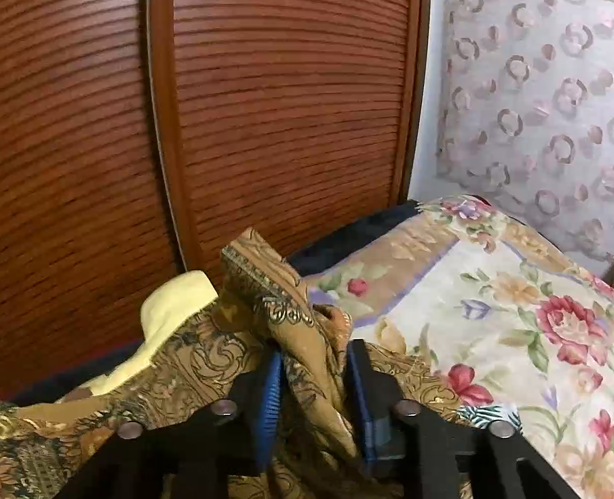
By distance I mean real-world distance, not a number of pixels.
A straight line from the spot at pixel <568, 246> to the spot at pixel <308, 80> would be 1233 mm long.
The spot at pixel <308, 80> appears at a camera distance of 706 mm.
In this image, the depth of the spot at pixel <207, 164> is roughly 639 mm.
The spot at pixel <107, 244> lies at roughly 577 mm from the camera.
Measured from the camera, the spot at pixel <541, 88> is 853 mm away.
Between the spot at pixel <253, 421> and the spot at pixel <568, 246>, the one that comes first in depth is the spot at pixel <253, 421>.
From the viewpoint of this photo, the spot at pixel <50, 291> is 508 mm away.
